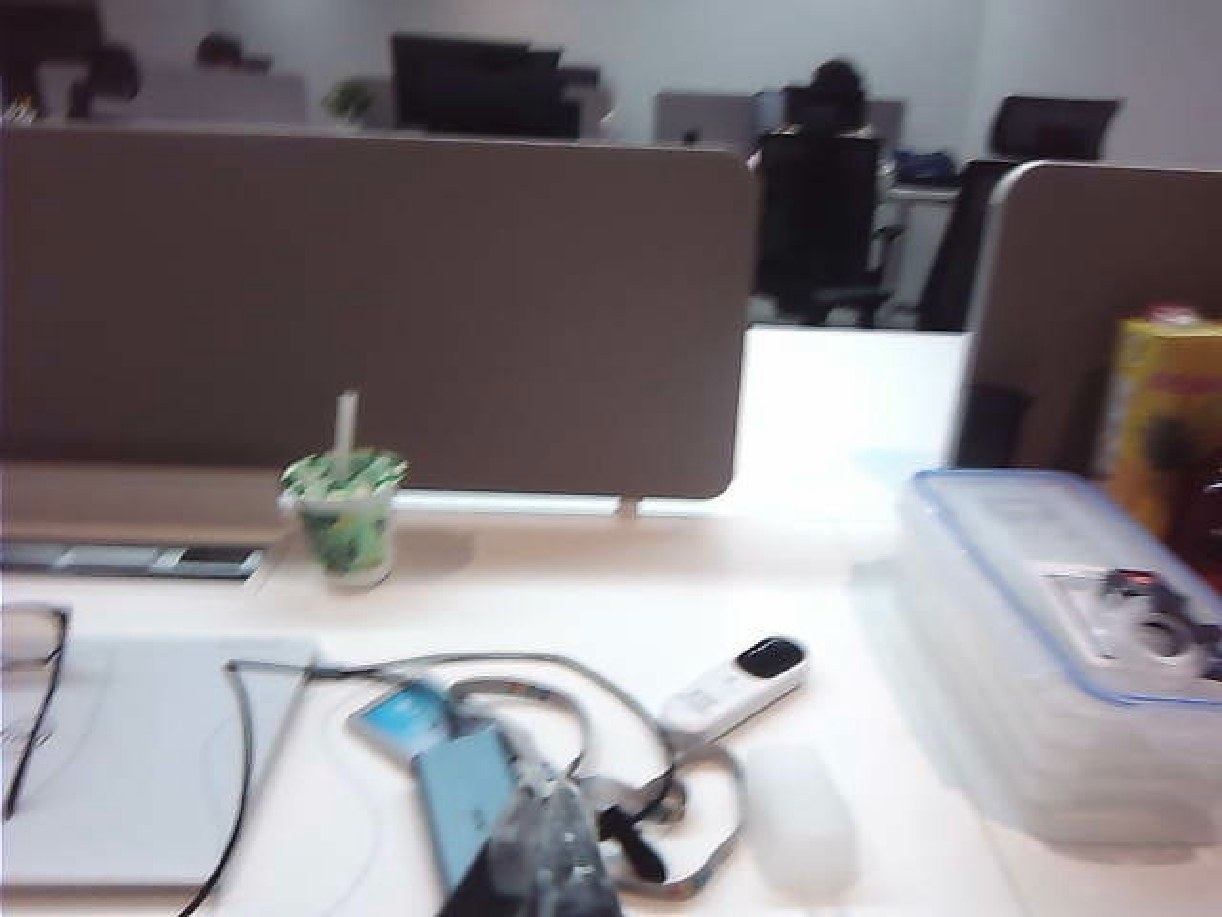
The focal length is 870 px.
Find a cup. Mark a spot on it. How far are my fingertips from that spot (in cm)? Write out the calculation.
Where the fingertips would meet: pixel (540, 793), depth ≈ 9.6 cm
Cup: pixel (340, 507), depth ≈ 66.2 cm
Forward = object depth - fingertip depth = 66.2 - 9.6 = 56.6 cm
Right of the fingertips ≈ -20.5 cm
Down from the fingertips ≈ 0.2 cm
Distance = √(forward² + right² + down²) = √(56.6² + (-20.5)² + 0.2²) = 60.2 cm
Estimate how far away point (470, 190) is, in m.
0.72
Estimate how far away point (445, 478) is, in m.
0.82
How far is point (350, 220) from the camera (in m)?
0.73
